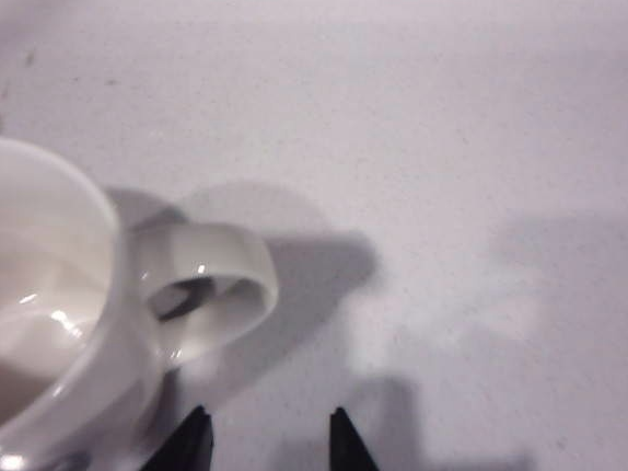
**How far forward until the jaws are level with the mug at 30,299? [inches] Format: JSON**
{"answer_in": 3.4}

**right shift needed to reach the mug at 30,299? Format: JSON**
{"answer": false}

